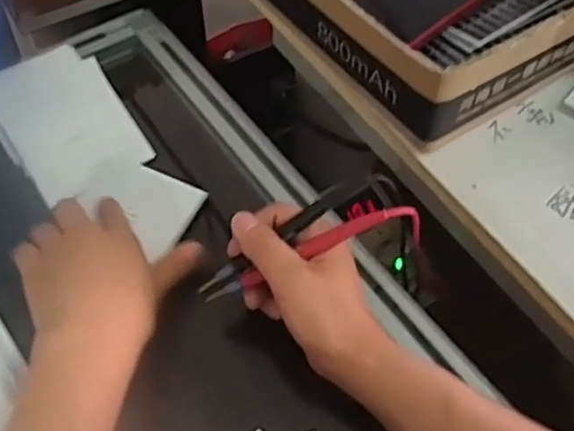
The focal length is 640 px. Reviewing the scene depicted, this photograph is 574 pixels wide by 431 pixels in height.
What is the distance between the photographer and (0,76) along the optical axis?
0.554 meters

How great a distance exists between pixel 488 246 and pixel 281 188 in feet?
0.547

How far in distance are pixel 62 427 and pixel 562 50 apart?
0.400 m

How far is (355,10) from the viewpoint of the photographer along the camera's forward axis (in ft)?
1.378

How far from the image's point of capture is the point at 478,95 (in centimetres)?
42.8

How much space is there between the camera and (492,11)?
0.492m

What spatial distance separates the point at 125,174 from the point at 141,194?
0.95 inches

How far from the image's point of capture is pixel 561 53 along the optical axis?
1.490 feet

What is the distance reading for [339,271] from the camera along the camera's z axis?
0.390 meters

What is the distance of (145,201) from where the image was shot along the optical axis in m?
0.489

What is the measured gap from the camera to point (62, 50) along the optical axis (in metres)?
0.567

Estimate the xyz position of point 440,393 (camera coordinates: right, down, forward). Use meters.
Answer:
(0.083, 0.094, 0.360)

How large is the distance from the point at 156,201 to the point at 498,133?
0.258 m

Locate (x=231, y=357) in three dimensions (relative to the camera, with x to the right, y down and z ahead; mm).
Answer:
(-38, 96, 462)

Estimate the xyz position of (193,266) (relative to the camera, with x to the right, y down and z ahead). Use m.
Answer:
(-0.064, 0.033, 0.445)

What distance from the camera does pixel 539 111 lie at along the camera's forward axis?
47.1 centimetres

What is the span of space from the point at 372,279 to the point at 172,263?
0.464 ft
